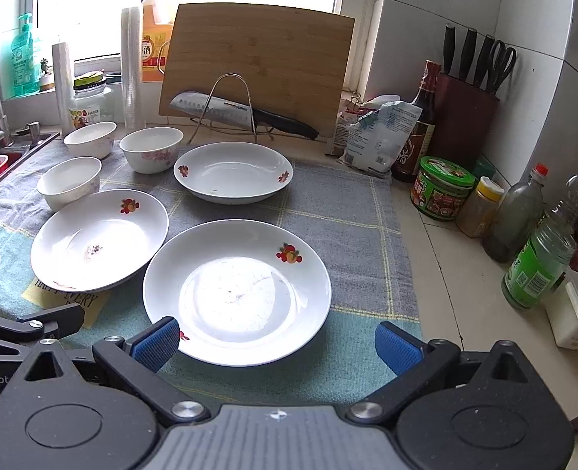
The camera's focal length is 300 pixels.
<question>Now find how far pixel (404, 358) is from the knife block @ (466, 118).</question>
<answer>About 54.3 cm</answer>
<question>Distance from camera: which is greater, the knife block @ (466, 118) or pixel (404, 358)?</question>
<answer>The knife block @ (466, 118)</answer>
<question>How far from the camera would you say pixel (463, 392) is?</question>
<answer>About 5.5 cm</answer>
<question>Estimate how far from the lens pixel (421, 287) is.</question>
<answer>About 35.1 cm</answer>
